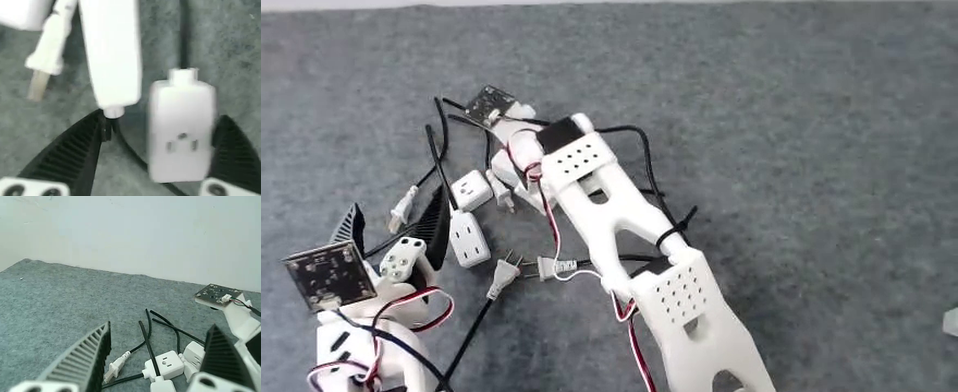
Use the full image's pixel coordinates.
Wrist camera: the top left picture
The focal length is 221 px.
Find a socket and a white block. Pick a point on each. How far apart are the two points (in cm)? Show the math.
Socket: pixel (181, 132), depth: about 11.0 cm
White block: pixel (111, 41), depth: about 9.4 cm
Difference across the image: about 5.4 cm
Depth difference = 11.0 - 9.4 = 1.6 cm
Total distance = sqrt(difference across the image^2 + depth difference^2) = sqrt(5.4^2 + 1.6^2) = 5.6 cm
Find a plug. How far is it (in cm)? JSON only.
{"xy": [49, 54], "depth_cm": 9.7}
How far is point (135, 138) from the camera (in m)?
0.125
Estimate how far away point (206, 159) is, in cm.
11.5
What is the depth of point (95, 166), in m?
0.105
